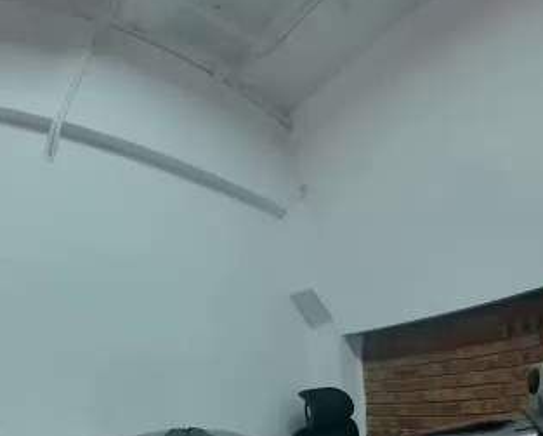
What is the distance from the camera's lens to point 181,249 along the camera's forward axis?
105.5 centimetres

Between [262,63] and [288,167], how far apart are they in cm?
83.9

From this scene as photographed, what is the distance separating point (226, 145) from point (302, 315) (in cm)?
105.6

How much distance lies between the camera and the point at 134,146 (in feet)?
3.667

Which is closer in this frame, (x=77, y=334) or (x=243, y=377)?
(x=77, y=334)

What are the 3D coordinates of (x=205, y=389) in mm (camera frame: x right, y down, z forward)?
(-210, 621, 799)

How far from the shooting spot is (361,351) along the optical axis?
1318 mm

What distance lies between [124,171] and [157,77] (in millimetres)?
810

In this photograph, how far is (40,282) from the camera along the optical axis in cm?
59.4

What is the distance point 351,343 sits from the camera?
1.319 meters

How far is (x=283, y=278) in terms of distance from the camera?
1422 mm

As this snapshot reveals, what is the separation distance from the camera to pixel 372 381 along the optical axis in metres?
1.211

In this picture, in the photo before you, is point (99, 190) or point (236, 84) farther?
point (236, 84)

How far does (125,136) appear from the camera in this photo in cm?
109.9

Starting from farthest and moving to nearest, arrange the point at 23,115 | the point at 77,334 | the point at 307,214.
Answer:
the point at 307,214 → the point at 23,115 → the point at 77,334

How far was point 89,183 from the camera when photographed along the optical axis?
91.1cm

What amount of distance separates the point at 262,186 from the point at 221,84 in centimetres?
96.7

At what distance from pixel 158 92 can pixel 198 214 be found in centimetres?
80.6

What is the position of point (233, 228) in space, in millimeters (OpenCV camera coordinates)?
(-189, 49, 1346)

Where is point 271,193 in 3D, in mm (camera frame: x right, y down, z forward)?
(1, -143, 1629)

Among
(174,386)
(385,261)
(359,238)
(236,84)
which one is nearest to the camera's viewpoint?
(174,386)

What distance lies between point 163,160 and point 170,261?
523 mm

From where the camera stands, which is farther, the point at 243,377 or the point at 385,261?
the point at 385,261
